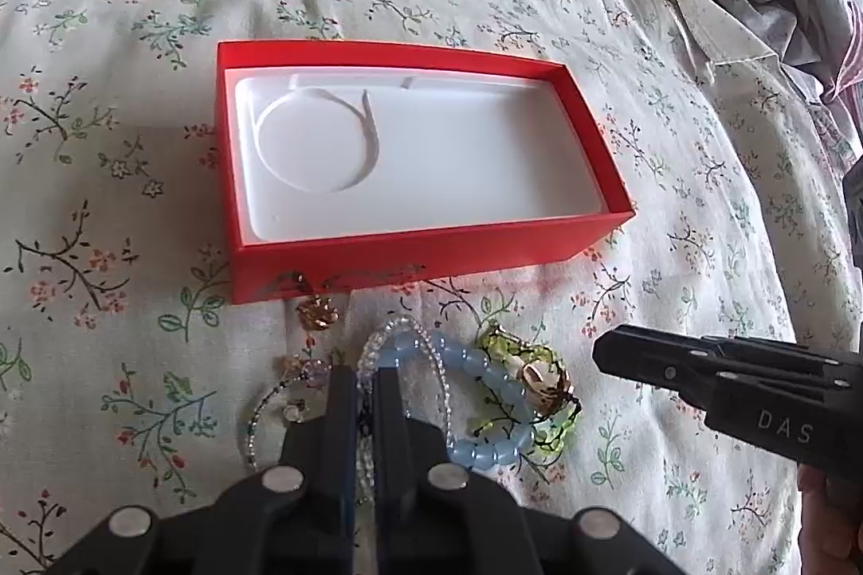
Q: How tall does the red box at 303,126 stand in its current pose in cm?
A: 5.2 centimetres.
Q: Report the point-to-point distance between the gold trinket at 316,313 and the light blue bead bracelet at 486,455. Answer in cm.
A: 9.7 centimetres.
